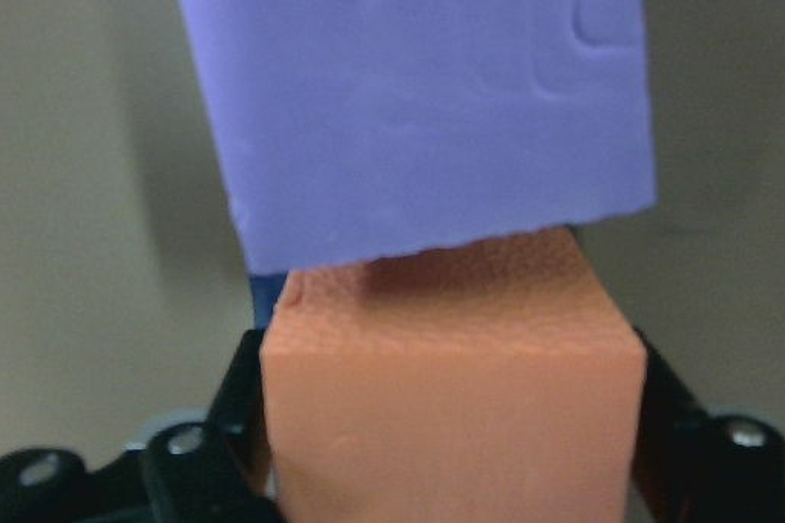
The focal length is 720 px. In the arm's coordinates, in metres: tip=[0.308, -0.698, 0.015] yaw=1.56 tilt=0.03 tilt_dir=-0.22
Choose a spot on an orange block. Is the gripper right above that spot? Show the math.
Orange block: pixel (448, 431)
Spot straight below the gripper: (443, 355)
Gap right in the picture ≈ -0.001 m
Gap up in the picture ≈ 0.012 m (as if seen from straight overhead; perspective puts the point's pixel below the landing spot)
Picture right, in the arm's axes = (cos(yaw), sin(yaw)) = (cos(1.56), sin(1.56)) = (0.011, 1.000)
Picture up, in the arm's axes = (-sin(yaw), cos(yaw)) = (-1.000, 0.011)
Move = gap right × picture right + gap up × picture up = -0.001 × (0.011, 1.000) + 0.012 × (-1.000, 0.011) = (-0.012, -0.001) m
New position = tip + move = (0.308, -0.698) + (-0.012, -0.001) = (0.296, -0.699) m
Length of the move = √((-0.012)² + (-0.001)²) = 0.012 m
Lined up (within 0.02 m)? 0.012 < 0.02, so yes
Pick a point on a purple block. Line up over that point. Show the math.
Purple block: pixel (402, 46)
Spot straight below the gripper: (443, 355)
Gap right in the picture ≈ -0.007 m
Gap up in the picture ≈ 0.070 m
Picture right, in the arm's axes = (cos(yaw), sin(yaw)) = (cos(1.56), sin(1.56)) = (0.011, 1.000)
Picture up, in the arm's axes = (-sin(yaw), cos(yaw)) = (-1.000, 0.011)
Move = gap right × picture right + gap up × picture up = -0.007 × (0.011, 1.000) + 0.070 × (-1.000, 0.011) = (-0.070, -0.006) m
New position = tip + move = (0.308, -0.698) + (-0.070, -0.006) = (0.238, -0.704) m
Length of the move = √((-0.070)² + (-0.006)²) = 0.070 m
Already lined up (within 0.02 m)? 0.070 ≥ 0.02, so no
